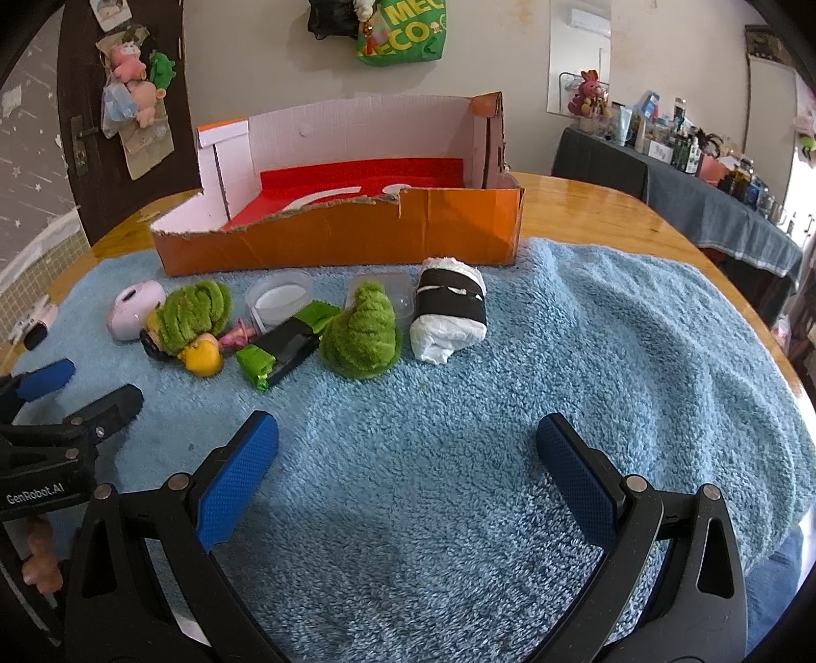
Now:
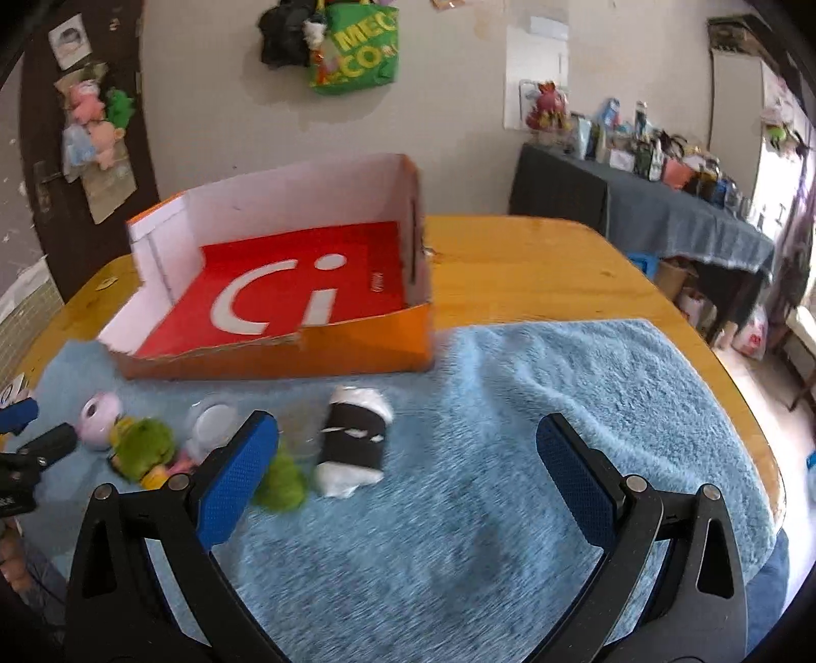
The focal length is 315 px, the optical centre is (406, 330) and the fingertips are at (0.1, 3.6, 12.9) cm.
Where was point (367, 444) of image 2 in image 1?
[470, 300]
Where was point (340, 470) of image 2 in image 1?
[444, 321]
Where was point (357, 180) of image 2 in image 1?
[425, 116]
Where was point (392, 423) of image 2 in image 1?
[486, 296]
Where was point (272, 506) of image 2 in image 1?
[353, 369]
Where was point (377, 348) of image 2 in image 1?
[469, 227]
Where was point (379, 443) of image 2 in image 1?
[480, 303]
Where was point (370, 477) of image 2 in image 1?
[473, 334]
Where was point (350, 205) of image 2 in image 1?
[416, 140]
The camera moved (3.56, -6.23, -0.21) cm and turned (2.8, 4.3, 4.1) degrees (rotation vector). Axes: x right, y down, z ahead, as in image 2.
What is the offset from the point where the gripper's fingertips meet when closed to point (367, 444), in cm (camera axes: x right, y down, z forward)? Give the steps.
In image 1: (470, 300)
Lens distortion: small
With the camera's turn undone = (470, 300) rotated by (-2.8, -4.3, -4.1) degrees = (444, 312)
Shift in y = 312 - 444 = -132 px
Pixels from centre = 312 - 330 = -18 px
Depth = (focal length · move down - pixels from centre · move ahead) / shift = (315 · (-6.23) - (-18) · (-0.21)) / (-132) = (-1962.45 - 3.78) / (-132) = -1966.23 / (-132) = 14.9 cm
Right of the camera ≈ -1.9 cm
Down from the camera ≈ 5.6 cm
Offset = (right, down, depth) - fingertips = (-1.9, 5.6, 14.9) - (0.1, 3.6, 12.9) = (-2.0, 2.0, 2.0) cm
Is that point where the fingertips would close? no
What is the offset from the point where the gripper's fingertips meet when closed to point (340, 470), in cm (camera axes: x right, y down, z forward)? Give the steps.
In image 1: (444, 321)
Lens distortion: too large to triangulate
Depth by eye ≈ 13.2 cm
Right of the camera ≈ -3.0 cm
Down from the camera ≈ 6.4 cm
Offset = (right, down, depth) - fingertips = (-3.0, 6.4, 13.2) - (0.1, 3.6, 12.9) = (-3.1, 2.8, 0.3) cm
Is that point where the fingertips would close? no
